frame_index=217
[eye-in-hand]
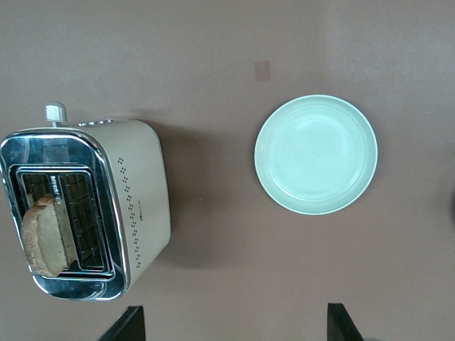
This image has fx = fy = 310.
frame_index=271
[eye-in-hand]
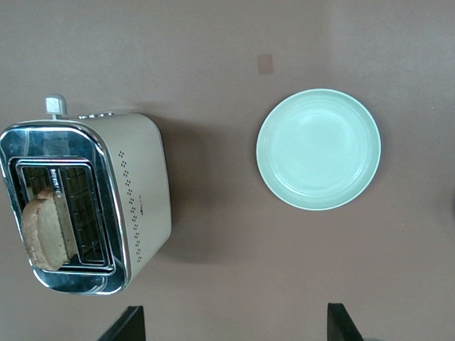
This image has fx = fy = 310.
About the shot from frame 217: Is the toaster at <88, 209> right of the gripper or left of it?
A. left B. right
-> A
